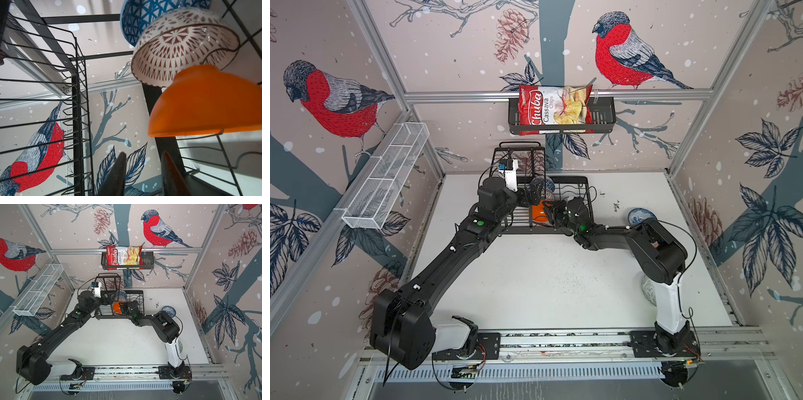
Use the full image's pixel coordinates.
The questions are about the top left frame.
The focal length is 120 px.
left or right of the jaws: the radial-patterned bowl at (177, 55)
right
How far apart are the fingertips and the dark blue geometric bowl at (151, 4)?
14.8 centimetres
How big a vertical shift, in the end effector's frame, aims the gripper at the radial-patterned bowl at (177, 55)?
up: 4.5 centimetres
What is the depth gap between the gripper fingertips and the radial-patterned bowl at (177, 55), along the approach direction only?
12.1 centimetres
